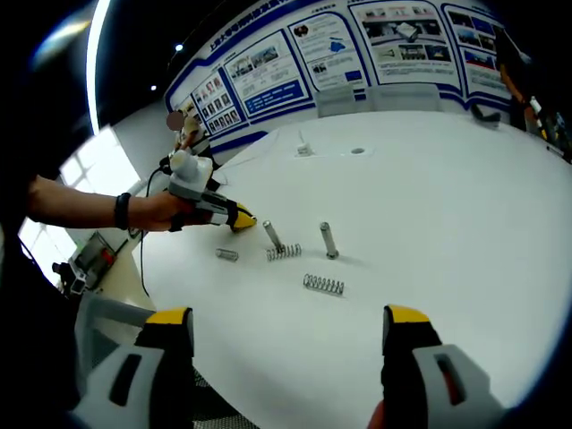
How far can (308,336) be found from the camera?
0.569 ft

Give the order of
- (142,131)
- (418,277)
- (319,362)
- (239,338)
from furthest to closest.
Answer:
(142,131) > (239,338) > (418,277) > (319,362)

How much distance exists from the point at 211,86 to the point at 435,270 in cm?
362.8

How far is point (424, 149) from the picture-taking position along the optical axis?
1.245 ft

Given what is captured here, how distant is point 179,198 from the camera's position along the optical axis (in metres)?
0.281

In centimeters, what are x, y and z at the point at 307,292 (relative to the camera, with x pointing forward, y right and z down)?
(22.0, 2.7, 9.7)

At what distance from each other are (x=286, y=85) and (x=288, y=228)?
7.882 feet

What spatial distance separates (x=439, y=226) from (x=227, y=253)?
0.356 meters

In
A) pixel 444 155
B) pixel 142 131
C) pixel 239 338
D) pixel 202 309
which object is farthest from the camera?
pixel 142 131

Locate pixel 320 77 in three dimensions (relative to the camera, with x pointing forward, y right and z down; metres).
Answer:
(1.744, 0.397, -1.601)

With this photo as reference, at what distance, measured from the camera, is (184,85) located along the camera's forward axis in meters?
2.775

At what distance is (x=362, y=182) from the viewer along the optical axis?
0.360 metres

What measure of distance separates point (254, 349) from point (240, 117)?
10.636 ft

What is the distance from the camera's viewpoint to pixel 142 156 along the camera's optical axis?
330.4cm

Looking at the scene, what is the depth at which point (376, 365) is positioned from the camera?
12.0 cm

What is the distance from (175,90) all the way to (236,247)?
4.550 meters

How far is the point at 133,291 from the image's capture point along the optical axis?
5.448 ft

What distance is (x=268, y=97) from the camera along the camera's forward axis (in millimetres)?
2277

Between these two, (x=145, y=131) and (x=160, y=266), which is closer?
(x=160, y=266)

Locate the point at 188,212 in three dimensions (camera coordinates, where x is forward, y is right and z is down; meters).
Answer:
(0.293, -0.167, -0.004)

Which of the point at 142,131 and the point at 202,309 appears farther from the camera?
the point at 142,131

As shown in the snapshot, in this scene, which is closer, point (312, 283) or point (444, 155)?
point (312, 283)

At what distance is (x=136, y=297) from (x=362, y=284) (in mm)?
2476
